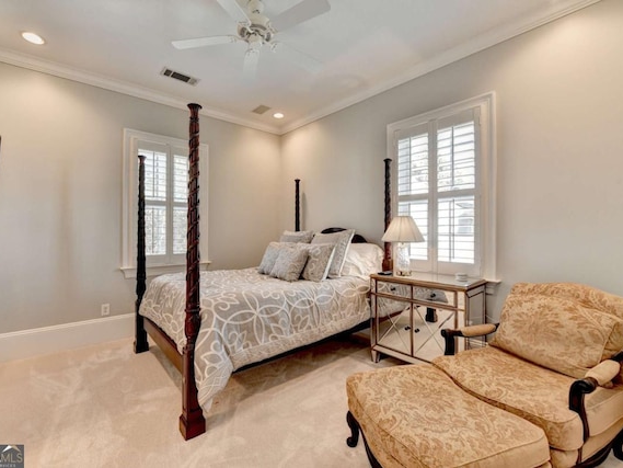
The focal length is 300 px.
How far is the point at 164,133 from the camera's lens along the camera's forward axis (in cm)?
366

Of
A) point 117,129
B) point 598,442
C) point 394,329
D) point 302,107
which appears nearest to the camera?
point 598,442

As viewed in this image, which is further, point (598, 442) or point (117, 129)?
point (117, 129)

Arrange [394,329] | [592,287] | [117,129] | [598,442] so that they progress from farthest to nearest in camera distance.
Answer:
1. [117,129]
2. [394,329]
3. [592,287]
4. [598,442]

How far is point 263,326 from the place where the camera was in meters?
2.14

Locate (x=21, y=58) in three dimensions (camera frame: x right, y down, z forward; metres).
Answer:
(-2.75, -1.66, 2.78)

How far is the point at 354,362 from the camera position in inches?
111

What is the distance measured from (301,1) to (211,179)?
2561 mm

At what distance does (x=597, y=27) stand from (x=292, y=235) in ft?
10.2

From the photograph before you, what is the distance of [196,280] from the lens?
1.87m

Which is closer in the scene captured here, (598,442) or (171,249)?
(598,442)

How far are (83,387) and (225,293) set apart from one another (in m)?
1.39

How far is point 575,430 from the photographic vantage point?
1275 millimetres

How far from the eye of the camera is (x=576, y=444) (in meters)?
1.28

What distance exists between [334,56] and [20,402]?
3.77m

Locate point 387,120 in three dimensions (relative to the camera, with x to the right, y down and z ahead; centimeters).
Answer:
(84, -127, 338)

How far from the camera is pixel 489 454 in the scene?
1.10 metres

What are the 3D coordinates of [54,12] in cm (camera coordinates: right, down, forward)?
(-198, -170, 227)

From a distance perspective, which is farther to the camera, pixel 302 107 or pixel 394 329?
pixel 302 107

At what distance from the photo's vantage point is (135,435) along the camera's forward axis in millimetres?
1769

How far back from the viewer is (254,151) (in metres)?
4.53

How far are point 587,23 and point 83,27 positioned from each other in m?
3.84

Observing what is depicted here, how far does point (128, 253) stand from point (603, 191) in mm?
4313
